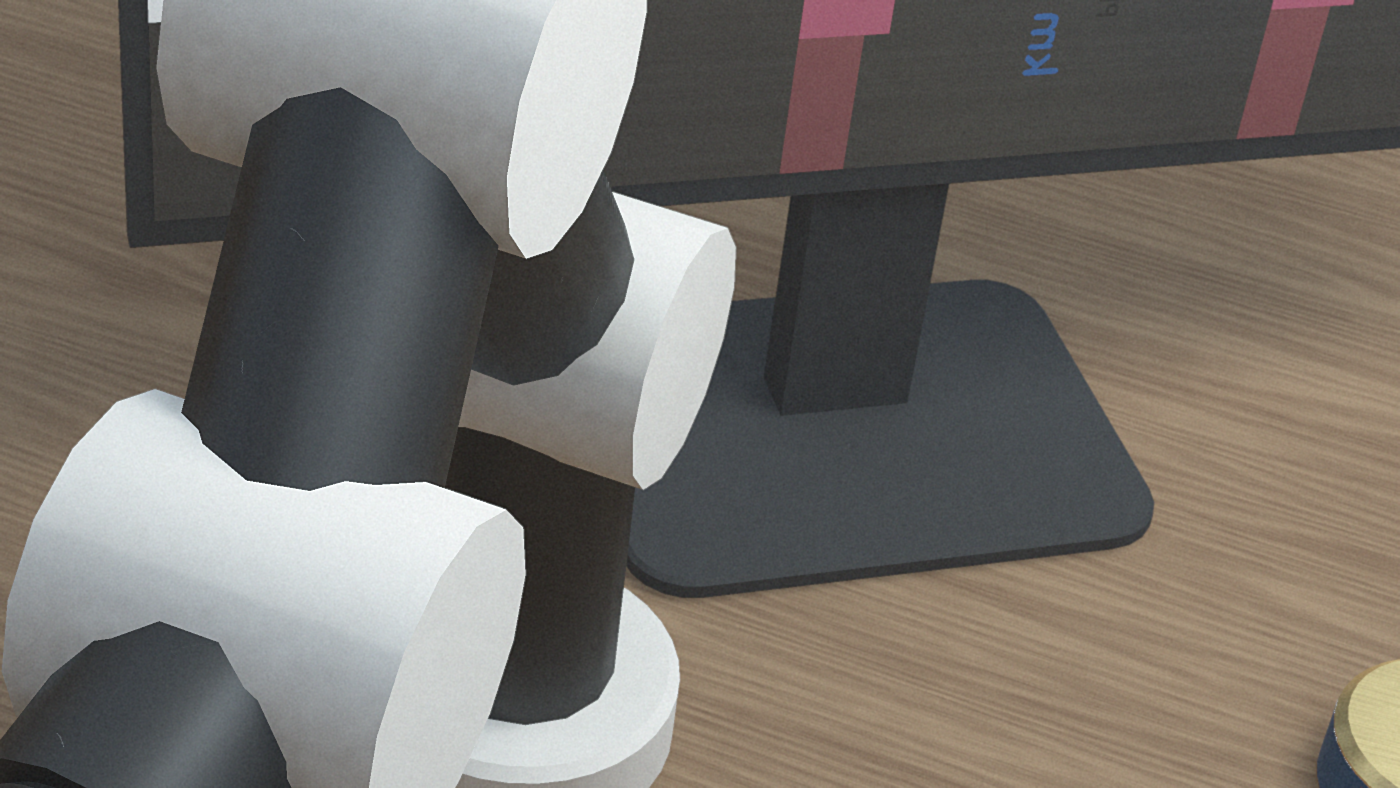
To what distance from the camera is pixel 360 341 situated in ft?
2.08

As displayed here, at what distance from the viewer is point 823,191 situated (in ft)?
3.41

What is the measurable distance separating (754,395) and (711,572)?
0.11 m

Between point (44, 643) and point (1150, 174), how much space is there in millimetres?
791

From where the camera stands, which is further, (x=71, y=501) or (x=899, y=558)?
(x=899, y=558)

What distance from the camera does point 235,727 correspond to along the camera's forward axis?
602 mm

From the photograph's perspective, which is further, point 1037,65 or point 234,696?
point 1037,65

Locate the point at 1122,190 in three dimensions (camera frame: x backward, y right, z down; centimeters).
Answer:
(-129.3, 19.8, -9.6)

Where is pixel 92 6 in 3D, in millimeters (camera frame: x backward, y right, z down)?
(-1326, -293, -187)

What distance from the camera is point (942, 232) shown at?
4.105 ft

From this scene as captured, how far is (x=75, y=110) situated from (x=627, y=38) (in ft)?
2.04

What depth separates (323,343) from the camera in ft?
2.07

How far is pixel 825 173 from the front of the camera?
1.03m

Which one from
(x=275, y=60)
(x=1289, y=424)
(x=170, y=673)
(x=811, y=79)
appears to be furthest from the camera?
(x=1289, y=424)

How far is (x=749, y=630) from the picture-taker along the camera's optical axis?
103.7cm

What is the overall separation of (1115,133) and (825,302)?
0.13 m

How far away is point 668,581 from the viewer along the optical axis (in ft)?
3.42
